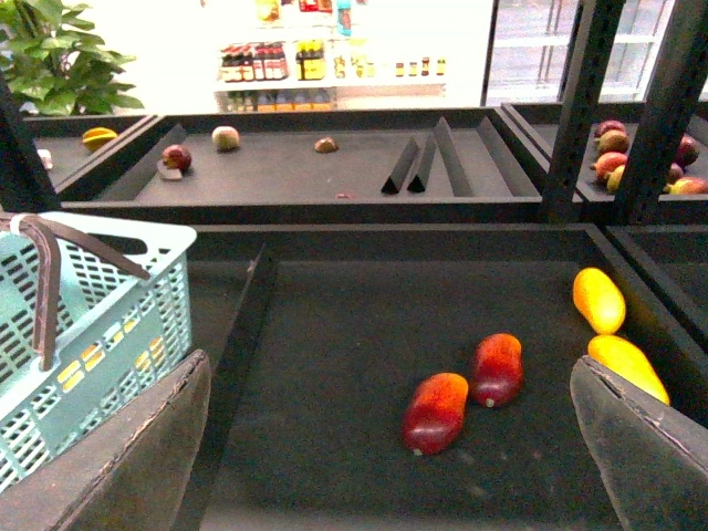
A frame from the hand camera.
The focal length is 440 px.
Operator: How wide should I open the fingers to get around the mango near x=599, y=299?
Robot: 0.066 m
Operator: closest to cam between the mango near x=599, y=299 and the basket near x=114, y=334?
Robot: The basket
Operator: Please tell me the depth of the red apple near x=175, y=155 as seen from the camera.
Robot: 1.266 m
